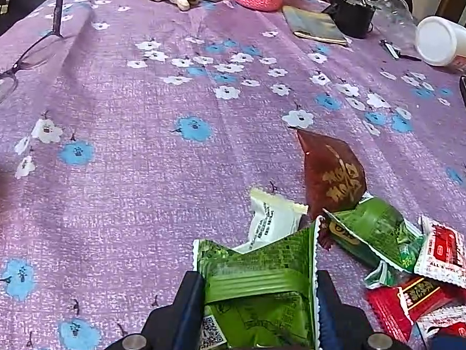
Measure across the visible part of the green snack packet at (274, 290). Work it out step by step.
True size ≈ 3.8 cm
Edge pixels: (205, 293), (315, 289)
Apparent size = √((315 − 205)² + (293 − 289)²) = 110 px
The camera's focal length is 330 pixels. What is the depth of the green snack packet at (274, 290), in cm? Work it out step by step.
Distance = focal length × true size / apparent size = 330 × 3.8 / 110 = 11.4 cm
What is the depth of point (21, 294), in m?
0.124
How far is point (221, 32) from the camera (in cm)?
36.2
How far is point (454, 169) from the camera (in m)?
0.266
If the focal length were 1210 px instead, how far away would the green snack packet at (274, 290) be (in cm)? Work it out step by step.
Distance = focal length × true size / apparent size = 1210 × 3.8 / 110 = 41.8 cm
